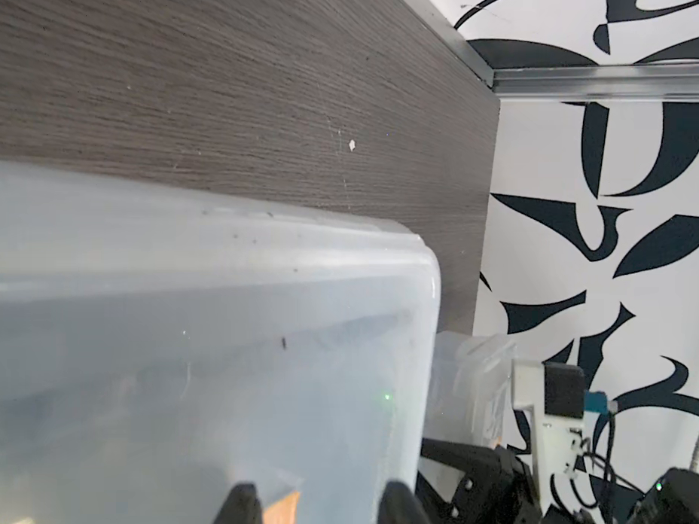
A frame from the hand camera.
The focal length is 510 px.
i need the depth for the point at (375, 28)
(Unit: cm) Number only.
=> 34.7
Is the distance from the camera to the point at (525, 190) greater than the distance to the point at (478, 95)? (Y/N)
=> Y
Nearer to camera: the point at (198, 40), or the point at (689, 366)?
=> point at (198, 40)
